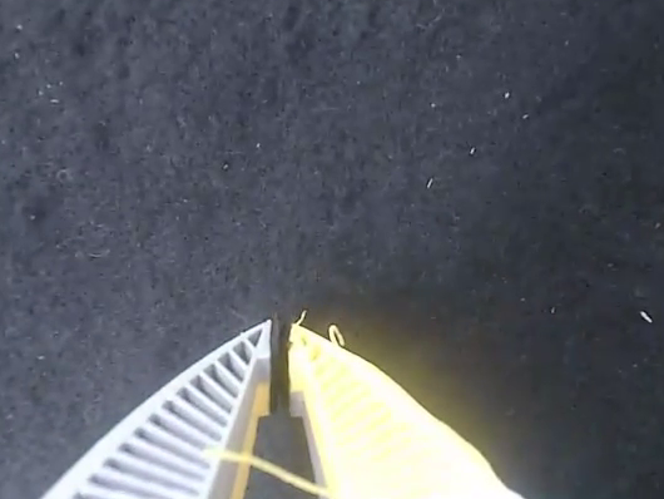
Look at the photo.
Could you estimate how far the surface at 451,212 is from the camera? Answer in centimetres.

Around 14.1 cm

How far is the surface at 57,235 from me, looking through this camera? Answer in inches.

Around 5.9 in

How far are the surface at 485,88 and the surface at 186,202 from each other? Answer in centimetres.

Around 8.1 cm

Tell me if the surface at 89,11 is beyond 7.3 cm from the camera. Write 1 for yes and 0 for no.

1

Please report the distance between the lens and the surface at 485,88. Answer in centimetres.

Around 14.3 cm

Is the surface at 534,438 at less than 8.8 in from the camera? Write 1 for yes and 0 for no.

1

